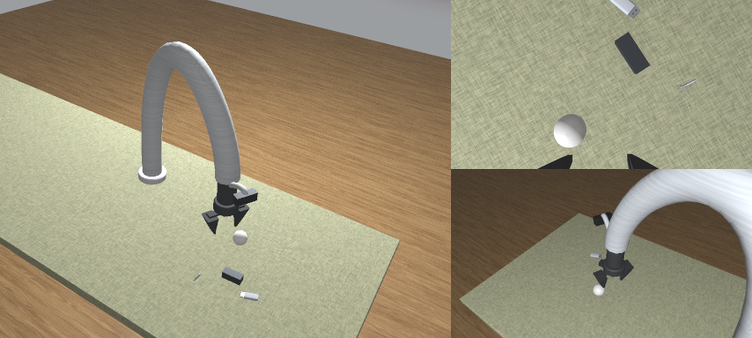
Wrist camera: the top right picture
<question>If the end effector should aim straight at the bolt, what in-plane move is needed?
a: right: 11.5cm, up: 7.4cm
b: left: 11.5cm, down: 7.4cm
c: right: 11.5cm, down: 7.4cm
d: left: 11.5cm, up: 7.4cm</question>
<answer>a: right: 11.5cm, up: 7.4cm</answer>
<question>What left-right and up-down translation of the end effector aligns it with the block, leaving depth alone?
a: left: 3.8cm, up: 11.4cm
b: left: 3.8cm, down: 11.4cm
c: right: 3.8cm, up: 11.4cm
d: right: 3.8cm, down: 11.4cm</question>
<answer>c: right: 3.8cm, up: 11.4cm</answer>
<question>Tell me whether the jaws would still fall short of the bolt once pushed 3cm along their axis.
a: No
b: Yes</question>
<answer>b: Yes</answer>
